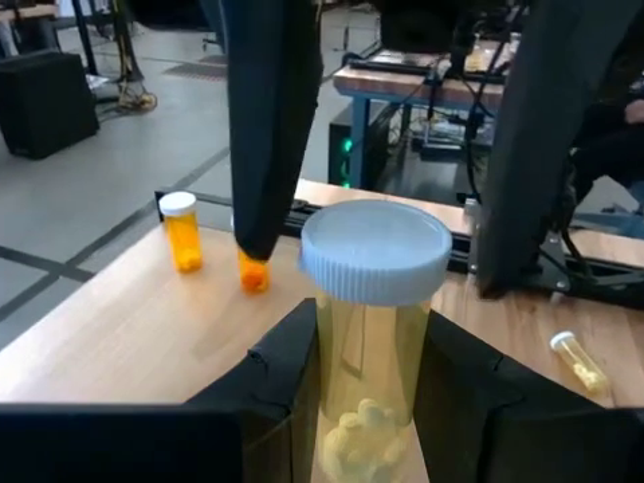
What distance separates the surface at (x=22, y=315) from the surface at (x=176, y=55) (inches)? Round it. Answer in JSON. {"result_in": 165}
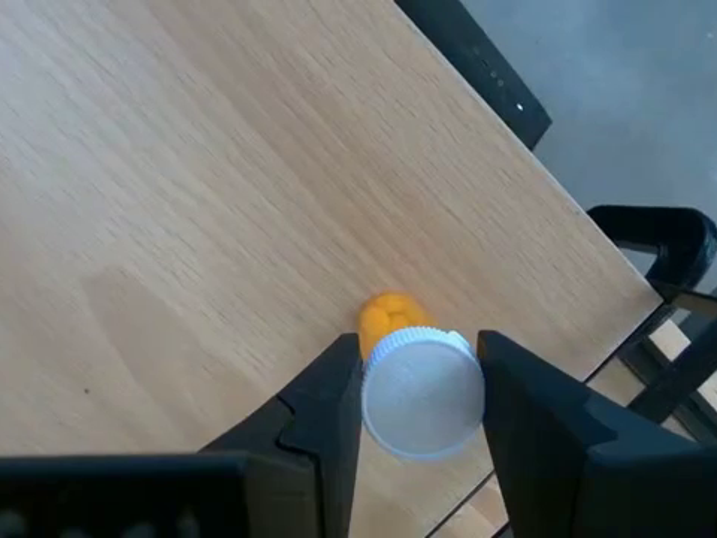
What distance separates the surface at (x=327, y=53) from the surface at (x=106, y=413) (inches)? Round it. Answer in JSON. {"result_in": 5}
